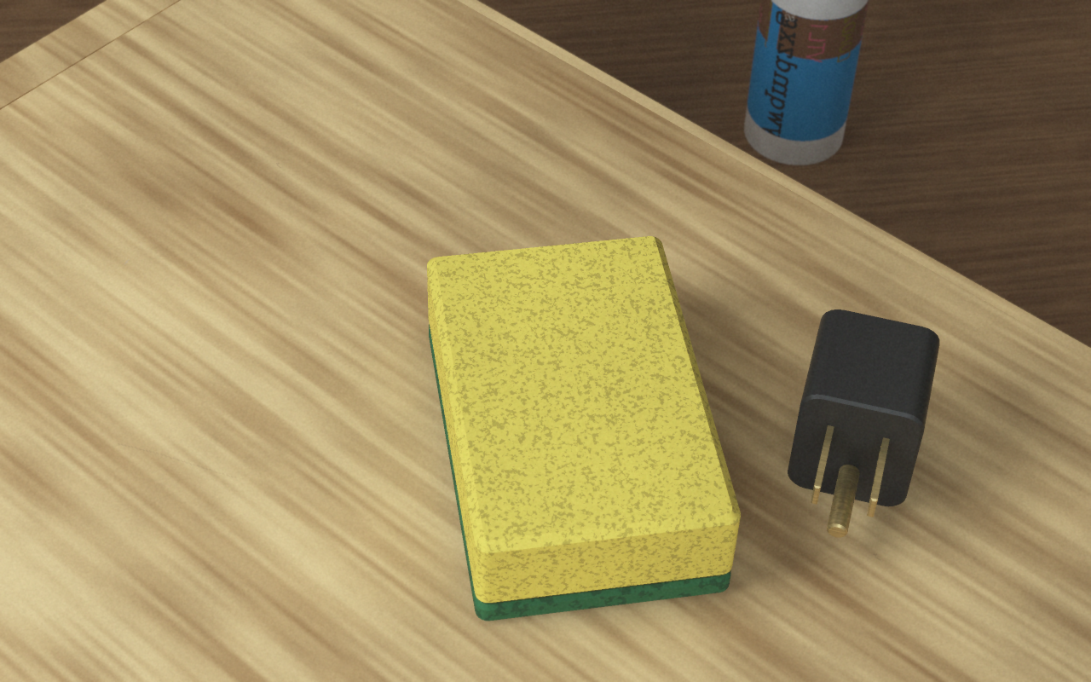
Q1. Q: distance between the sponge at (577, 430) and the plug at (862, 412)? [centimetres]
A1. Just about 6.4 cm.

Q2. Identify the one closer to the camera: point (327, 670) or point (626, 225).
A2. Point (327, 670) sits closer.

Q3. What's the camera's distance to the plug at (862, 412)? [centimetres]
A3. 43.3 cm.

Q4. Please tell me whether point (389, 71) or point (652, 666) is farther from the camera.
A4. I think point (389, 71).

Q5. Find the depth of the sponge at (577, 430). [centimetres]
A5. The depth is 43.1 cm.

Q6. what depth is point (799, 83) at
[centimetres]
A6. 87.3 cm.

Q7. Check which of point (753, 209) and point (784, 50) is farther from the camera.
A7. I think point (784, 50).

